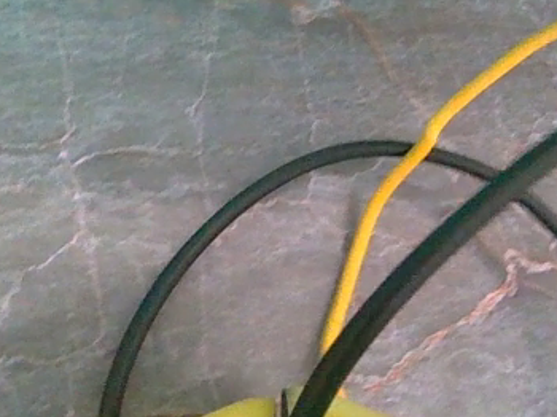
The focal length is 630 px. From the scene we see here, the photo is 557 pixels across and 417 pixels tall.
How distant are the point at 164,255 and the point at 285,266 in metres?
0.022

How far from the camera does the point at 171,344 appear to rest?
0.348 ft

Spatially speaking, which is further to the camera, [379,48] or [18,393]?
[379,48]

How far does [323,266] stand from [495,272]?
0.123ft

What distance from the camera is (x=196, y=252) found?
0.358 feet

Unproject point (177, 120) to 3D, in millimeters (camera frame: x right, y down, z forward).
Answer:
(-18, -16, 114)

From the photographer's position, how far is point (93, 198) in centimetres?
10.7

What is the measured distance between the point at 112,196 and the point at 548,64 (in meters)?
0.102

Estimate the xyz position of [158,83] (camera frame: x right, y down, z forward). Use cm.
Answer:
(-2.2, -2.3, 11.4)

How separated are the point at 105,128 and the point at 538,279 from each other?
0.092 m

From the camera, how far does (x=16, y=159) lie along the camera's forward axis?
0.343 feet

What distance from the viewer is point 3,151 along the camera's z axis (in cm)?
10.4

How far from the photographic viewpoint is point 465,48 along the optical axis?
13.7cm

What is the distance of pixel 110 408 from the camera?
0.099m

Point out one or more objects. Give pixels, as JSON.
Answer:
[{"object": "yellow cable", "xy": [419, 151]}, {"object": "black cable", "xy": [451, 231]}]

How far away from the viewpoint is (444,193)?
0.128 meters

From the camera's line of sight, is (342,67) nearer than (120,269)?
No
